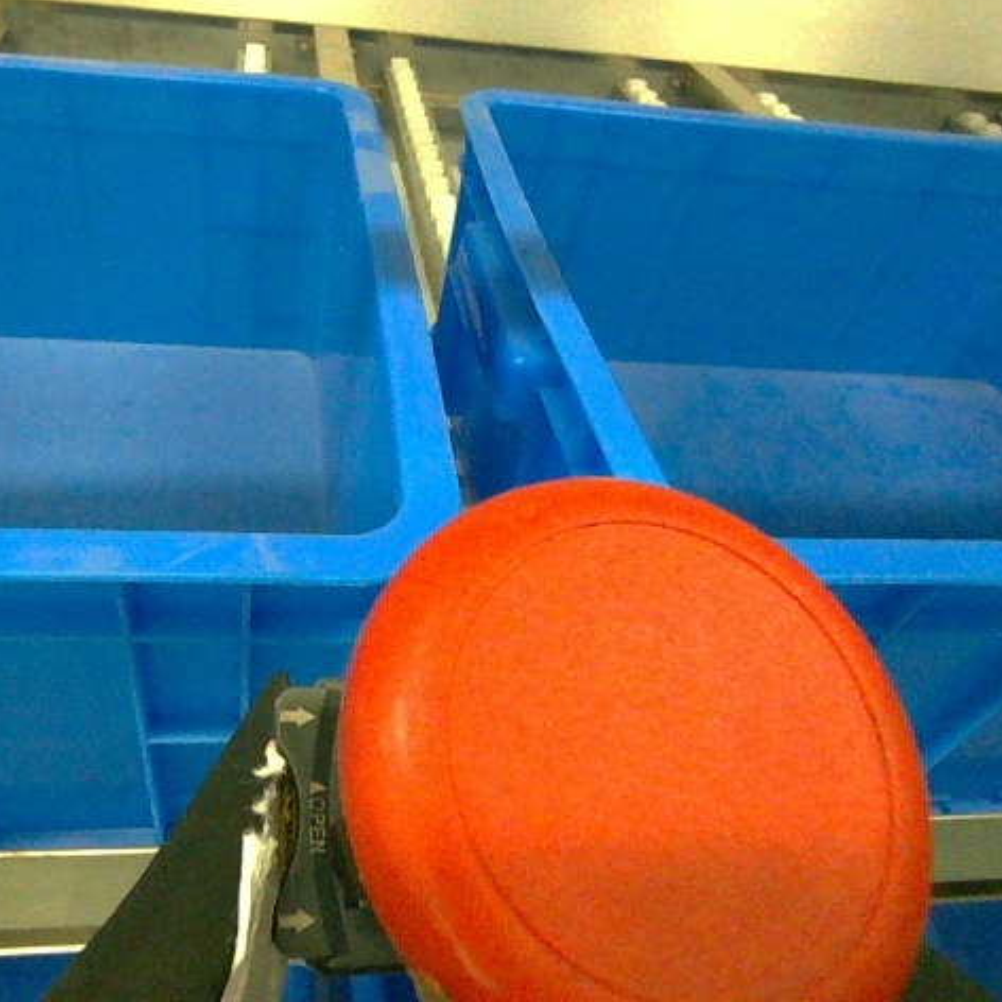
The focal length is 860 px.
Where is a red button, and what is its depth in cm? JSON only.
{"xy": [635, 746], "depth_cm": 5.4}
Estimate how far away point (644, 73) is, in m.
1.03
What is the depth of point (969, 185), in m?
0.48
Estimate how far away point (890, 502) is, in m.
0.50
